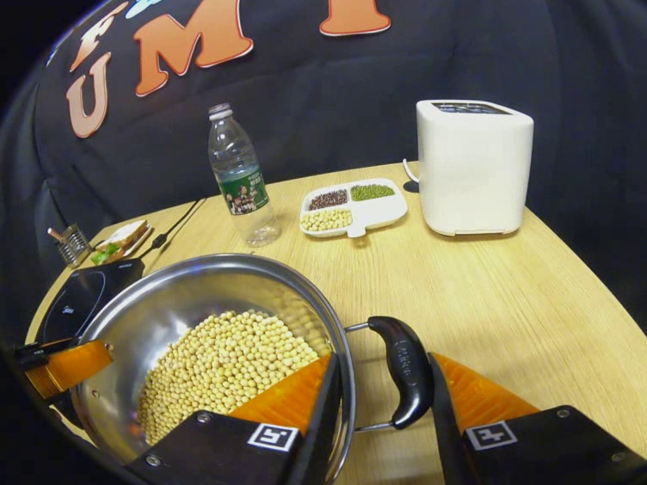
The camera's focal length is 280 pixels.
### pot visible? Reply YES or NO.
YES

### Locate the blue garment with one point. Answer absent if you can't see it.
absent

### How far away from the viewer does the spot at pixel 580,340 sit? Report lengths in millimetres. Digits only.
137

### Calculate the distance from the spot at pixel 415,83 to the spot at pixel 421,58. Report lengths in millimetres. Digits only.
80

